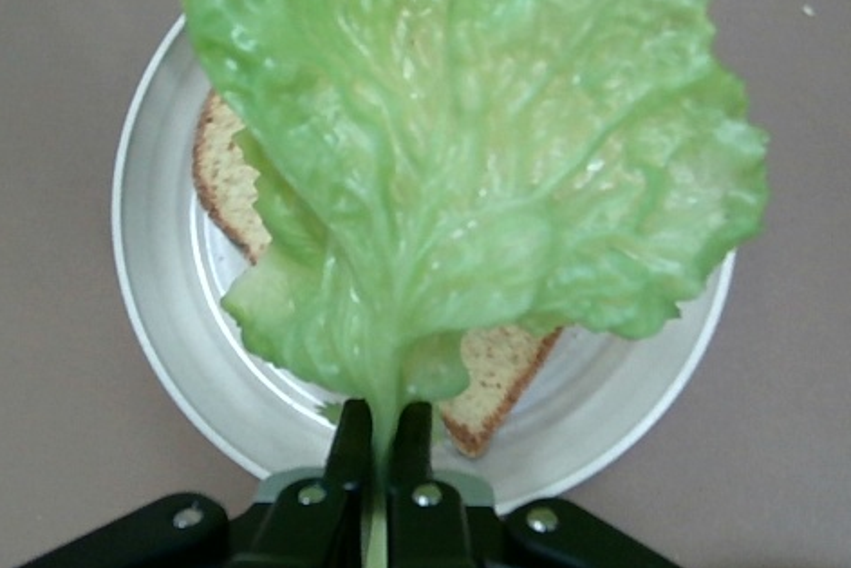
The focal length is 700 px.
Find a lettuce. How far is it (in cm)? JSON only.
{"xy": [497, 132], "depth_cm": 12.7}
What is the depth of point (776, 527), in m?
0.233
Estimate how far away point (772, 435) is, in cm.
23.7
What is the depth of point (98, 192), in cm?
25.3
